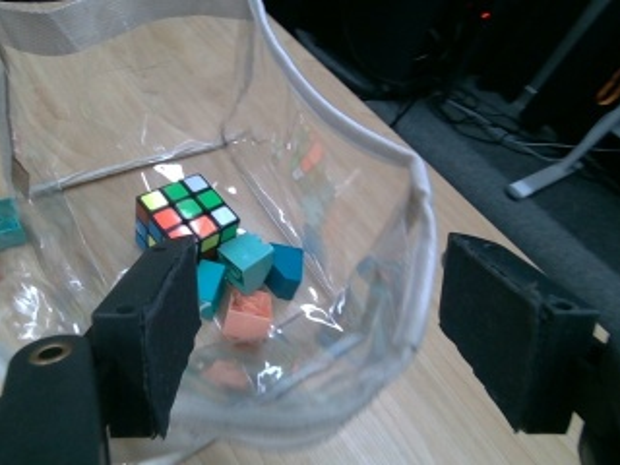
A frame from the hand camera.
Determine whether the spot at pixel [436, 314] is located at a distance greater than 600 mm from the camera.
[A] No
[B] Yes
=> [A] No
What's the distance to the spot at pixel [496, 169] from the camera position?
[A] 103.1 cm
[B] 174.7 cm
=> [B] 174.7 cm
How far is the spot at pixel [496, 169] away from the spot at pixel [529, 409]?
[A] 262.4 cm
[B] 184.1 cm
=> [B] 184.1 cm
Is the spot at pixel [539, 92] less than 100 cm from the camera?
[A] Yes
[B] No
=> [B] No
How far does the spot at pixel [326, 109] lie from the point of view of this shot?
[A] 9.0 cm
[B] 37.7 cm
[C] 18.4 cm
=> [C] 18.4 cm
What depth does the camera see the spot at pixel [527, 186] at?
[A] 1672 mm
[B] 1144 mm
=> [A] 1672 mm
